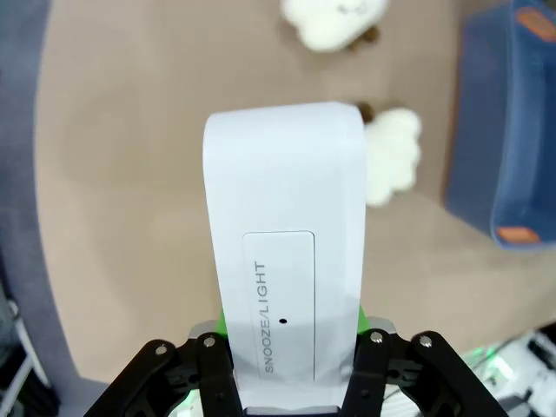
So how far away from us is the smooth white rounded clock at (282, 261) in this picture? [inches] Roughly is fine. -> Roughly 4 in.
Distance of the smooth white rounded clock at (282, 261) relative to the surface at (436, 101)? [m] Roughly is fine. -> Roughly 0.31 m.
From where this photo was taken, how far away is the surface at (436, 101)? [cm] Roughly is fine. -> Roughly 30 cm.
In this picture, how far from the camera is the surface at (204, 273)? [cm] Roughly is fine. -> Roughly 31 cm.
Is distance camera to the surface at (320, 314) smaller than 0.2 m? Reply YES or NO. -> YES.
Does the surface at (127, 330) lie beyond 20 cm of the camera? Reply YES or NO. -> YES.
